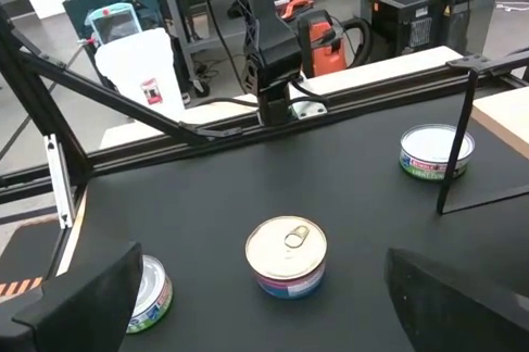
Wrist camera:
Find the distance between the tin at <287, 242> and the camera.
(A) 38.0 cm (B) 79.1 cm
(A) 38.0 cm
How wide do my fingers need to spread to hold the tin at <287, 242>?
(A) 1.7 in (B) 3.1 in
(B) 3.1 in
